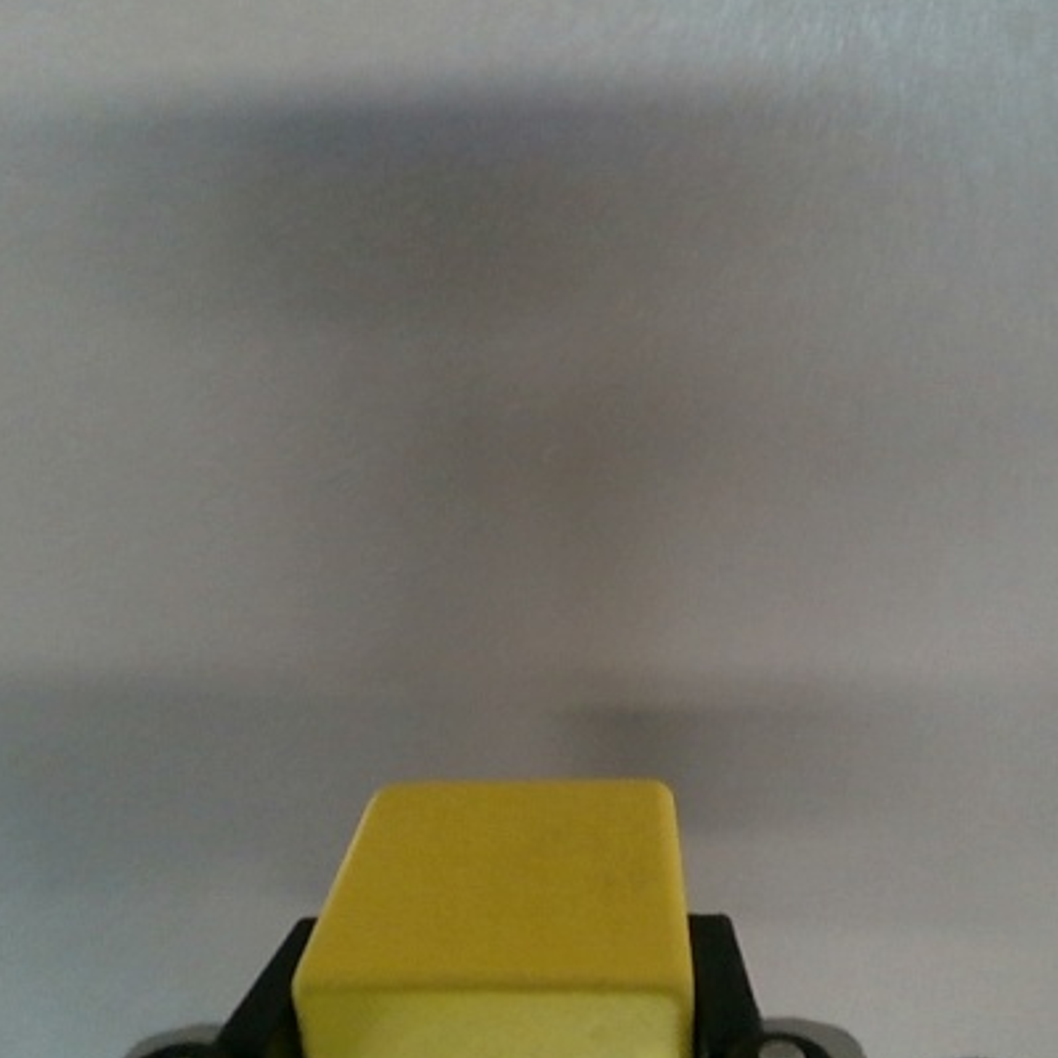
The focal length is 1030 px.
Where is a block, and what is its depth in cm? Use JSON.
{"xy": [497, 969], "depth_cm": 12.0}
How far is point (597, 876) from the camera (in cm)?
13.9
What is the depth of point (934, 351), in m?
0.157
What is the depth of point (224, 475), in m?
0.179
